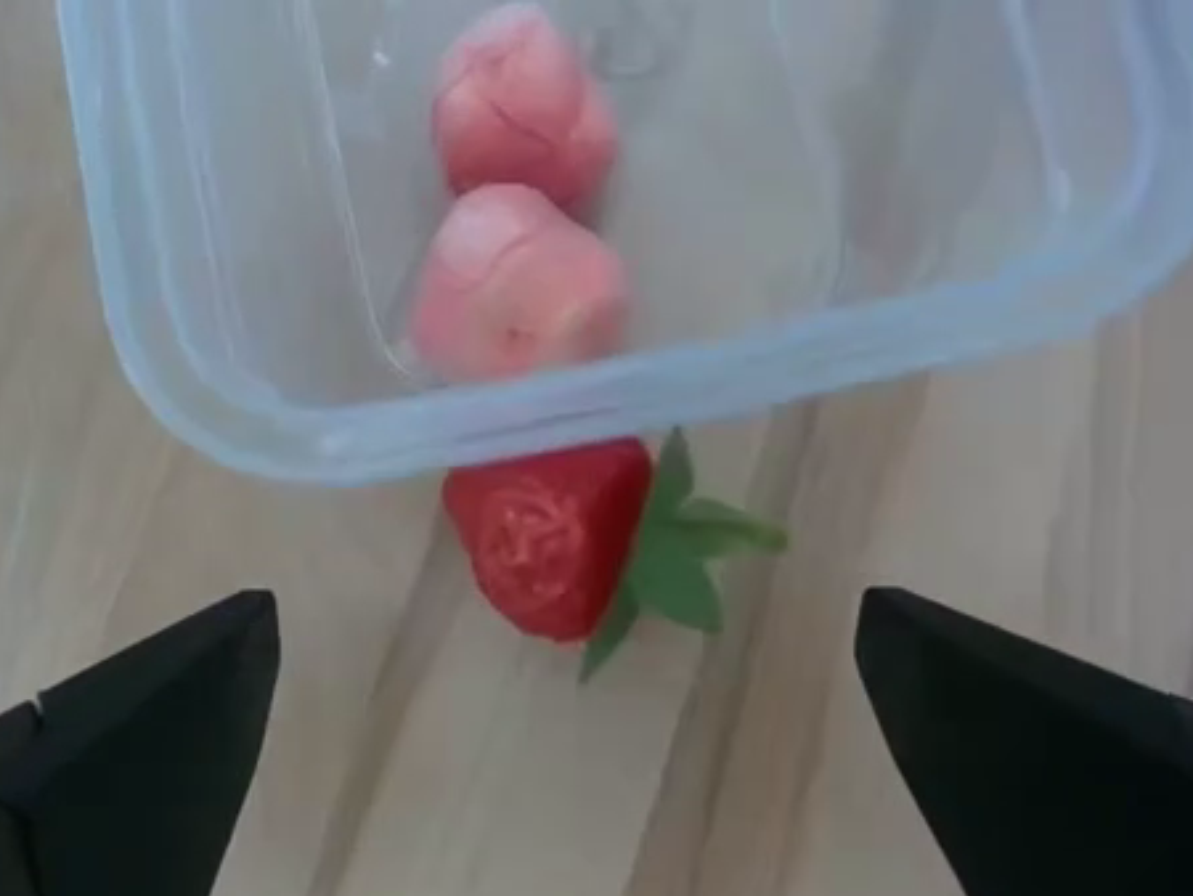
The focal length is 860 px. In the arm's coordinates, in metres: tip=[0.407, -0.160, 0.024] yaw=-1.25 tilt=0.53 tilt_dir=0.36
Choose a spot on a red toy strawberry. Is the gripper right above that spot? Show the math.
Red toy strawberry: at (592, 539)
Going straight down, the gripper lands at: (573, 635)
Offset right in the picture: about 0.002 m
Offset up in the picture: about 0.012 m
Picture right, in the arm's axes = (cos(yaw), sin(yaw)) = (cos(-1.25), sin(-1.25)) = (0.315, -0.949)
Picture up, in the arm's axes = (-sin(yaw), cos(yaw)) = (0.949, 0.315)
Move = offset right * picture right + offset up * picture up = 0.002 * (0.315, -0.949) + 0.012 * (0.949, 0.315) = (0.012, 0.002) m
New position = tip + move = (0.407, -0.160) + (0.012, 0.002) = (0.419, -0.158) m
Distance to move = sqrt(0.012^2 + 0.002^2) = 0.012 m
Lined up (within 0.02 m)? 0.012 < 0.02, so yes
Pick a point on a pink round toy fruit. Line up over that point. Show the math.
Pink round toy fruit: at (523, 117)
Going straight down, the gripper lands at: (573, 635)
Offset right in the picture: about -0.007 m
Offset up in the picture: about 0.072 m
Picture right, in the arm's axes = (cos(yaw), sin(yaw)) = (cos(-1.25), sin(-1.25)) = (0.315, -0.949)
Picture up, in the arm's axes = (-sin(yaw), cos(yaw)) = (0.949, 0.315)
Move = offset right * picture right + offset up * picture up = -0.007 * (0.315, -0.949) + 0.072 * (0.949, 0.315) = (0.066, 0.029) m
New position = tip + move = (0.407, -0.160) + (0.066, 0.029) = (0.473, -0.131) m
Distance to move = sqrt(0.066^2 + 0.029^2) = 0.072 m
Lined up before moving (within 0.02 m)? 0.072 >= 0.02, so no
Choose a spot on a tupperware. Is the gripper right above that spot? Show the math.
Tupperware: at (923, 170)
Going straight down, the gripper lands at: (573, 635)
Offset right in the picture: about 0.062 m
Offset up in the picture: about 0.078 m
Picture right, in the arm's axes = (cos(yaw), sin(yaw)) = (cos(-1.25), sin(-1.25)) = (0.315, -0.949)
Picture up, in the arm's axes = (-sin(yaw), cos(yaw)) = (0.949, 0.315)
Move = offset right * picture right + offset up * picture up = 0.062 * (0.315, -0.949) + 0.078 * (0.949, 0.315) = (0.094, -0.034) m
New position = tip + move = (0.407, -0.160) + (0.094, -0.034) = (0.501, -0.194) m
Distance to move = sqrt(0.094^2 + (-0.034)^2) = 0.100 m
Lined up (within 0.02 m)? 0.100 >= 0.02, so no
